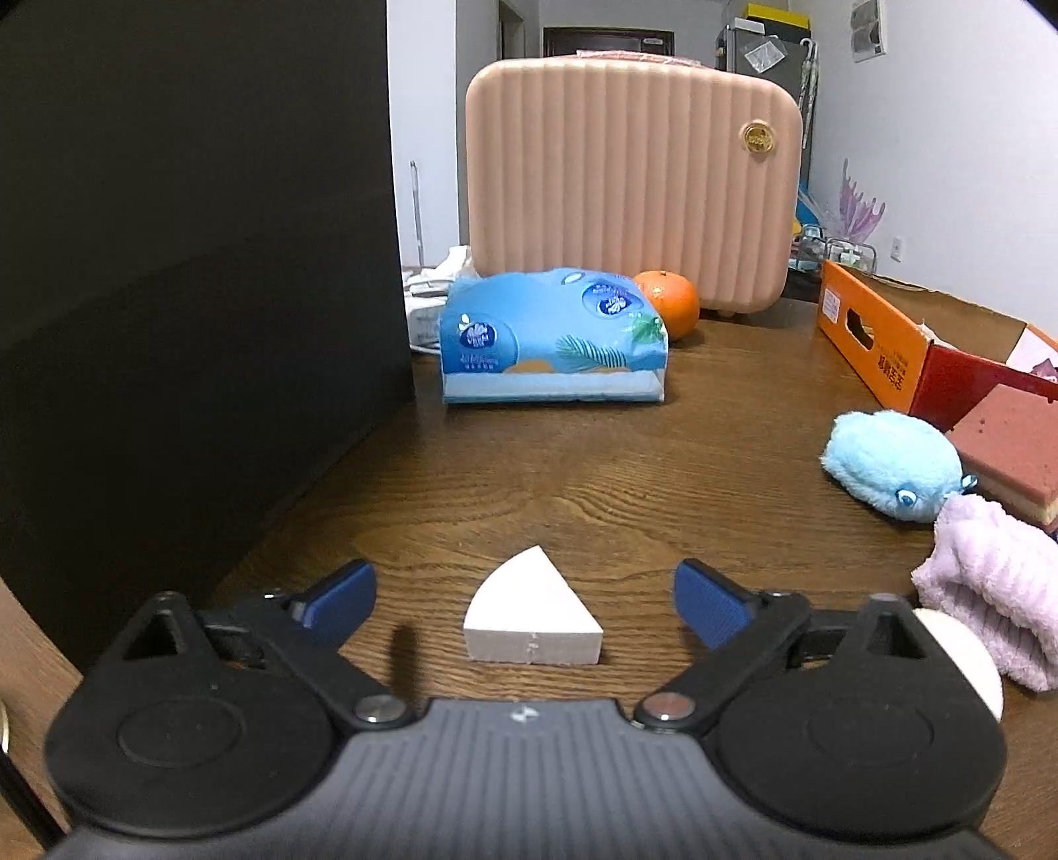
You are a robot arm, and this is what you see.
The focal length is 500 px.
longest side of the blue tissue pack (m):
0.132
breadth of the white wedge-shaped sponge (m):
0.037
the black panel vs the pink ribbed case farther:
pink ribbed case
measured depth of the blue plush (m):
0.194
farthest of the blue tissue pack and the white wedge-shaped sponge:
blue tissue pack
